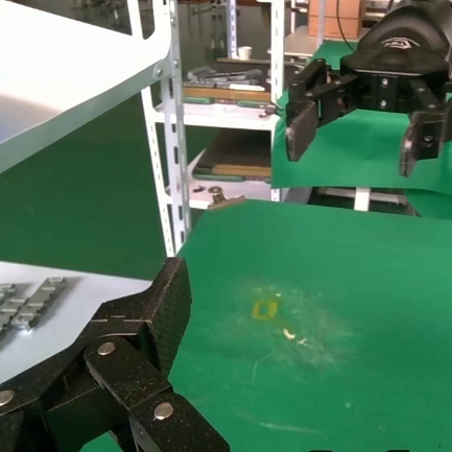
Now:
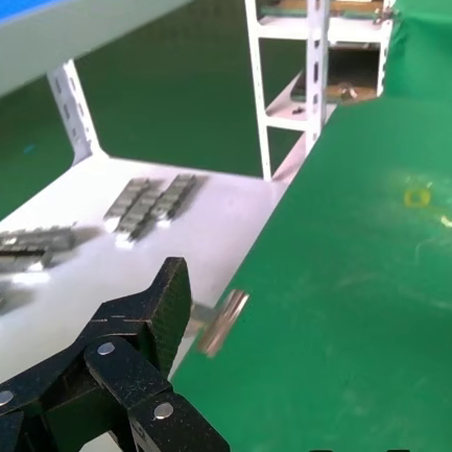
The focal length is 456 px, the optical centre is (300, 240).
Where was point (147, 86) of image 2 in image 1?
[48, 157]
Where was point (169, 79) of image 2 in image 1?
[72, 151]
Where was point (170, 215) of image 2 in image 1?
[33, 324]
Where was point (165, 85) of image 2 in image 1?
[67, 157]
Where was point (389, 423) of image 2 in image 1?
out of view
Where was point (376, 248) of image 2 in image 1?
[217, 368]
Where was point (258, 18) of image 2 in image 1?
[154, 105]
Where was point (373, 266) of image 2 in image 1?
[211, 388]
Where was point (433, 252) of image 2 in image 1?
[271, 368]
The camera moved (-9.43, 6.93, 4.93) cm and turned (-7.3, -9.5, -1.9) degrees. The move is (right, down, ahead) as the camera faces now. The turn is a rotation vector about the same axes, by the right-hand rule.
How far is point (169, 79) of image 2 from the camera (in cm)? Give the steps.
Match in image 1: (72, 151)
Lens distortion: small
Corrected for the turn = (72, 151) rotated by (7.3, 9.5, 1.9) degrees = (158, 91)
Shift in y = 91 − 79 = 12 px
Pixels from centre = 91 − 240 = -149 px
Depth = (focal length × move down − pixels from centre × move ahead) / shift = (456 × 6.93 − (-149) × 4.93) / 12 = (3160.08 − (-734.57)) / 12 = 3894.65 / 12 = 324.6 cm
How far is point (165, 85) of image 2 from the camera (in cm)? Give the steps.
Match in image 1: (67, 157)
Lens distortion: small
Corrected for the turn = (67, 157) rotated by (7.3, 9.5, 1.9) degrees = (154, 97)
Shift in y = 97 − 85 = 12 px
Pixels from centre = 97 − 240 = -143 px
Depth = (focal length × move down − pixels from centre × move ahead) / shift = (456 × 6.93 − (-143) × 4.93) / 12 = (3160.08 − (-704.99)) / 12 = 3865.07 / 12 = 322.1 cm
